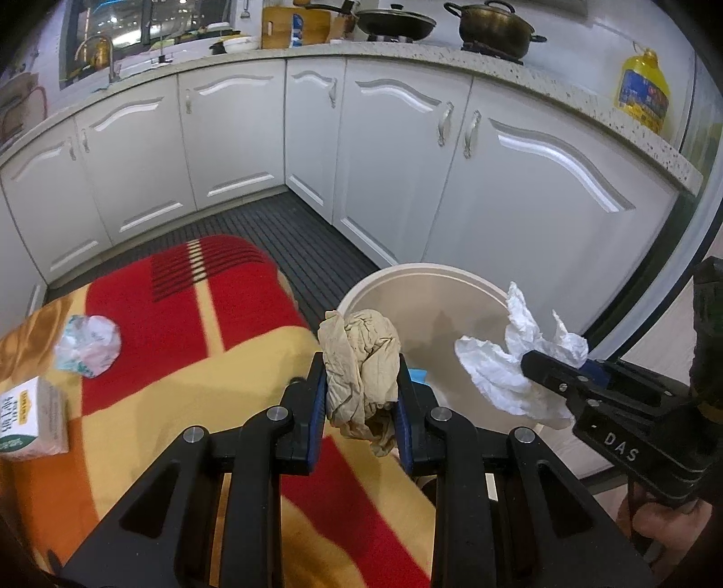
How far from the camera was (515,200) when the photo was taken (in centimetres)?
45.5

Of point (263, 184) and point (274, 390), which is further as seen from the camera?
point (263, 184)

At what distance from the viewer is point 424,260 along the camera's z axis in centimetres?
74.7

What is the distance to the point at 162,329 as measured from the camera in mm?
174

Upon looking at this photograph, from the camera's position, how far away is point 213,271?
22.1 centimetres

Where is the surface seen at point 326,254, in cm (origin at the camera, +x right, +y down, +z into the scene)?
(-11.5, -15.3, 102.0)

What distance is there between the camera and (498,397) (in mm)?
155

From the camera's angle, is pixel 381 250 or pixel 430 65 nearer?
pixel 430 65

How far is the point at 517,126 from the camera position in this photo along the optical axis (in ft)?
1.239

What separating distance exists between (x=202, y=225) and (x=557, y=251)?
1303 millimetres

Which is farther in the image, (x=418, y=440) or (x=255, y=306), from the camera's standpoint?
(x=255, y=306)

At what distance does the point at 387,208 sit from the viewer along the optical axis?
78.3cm

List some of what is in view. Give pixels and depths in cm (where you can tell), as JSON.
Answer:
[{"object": "crumpled brown paper", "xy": [359, 362], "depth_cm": 9.3}, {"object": "cream trash bin", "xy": [420, 276], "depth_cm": 36.4}, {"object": "tissue", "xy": [502, 362], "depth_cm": 15.4}, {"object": "small carton", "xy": [32, 419]}, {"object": "dark ribbed floor mat", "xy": [280, 235], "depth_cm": 108.9}, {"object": "crumpled wrapper", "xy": [88, 346]}]

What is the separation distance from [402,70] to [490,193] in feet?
1.216

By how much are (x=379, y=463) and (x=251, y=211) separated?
4.197 feet

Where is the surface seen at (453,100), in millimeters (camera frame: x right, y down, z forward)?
(200, -409, 453)

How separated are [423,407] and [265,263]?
0.206m

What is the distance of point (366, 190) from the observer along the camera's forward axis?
0.828 metres
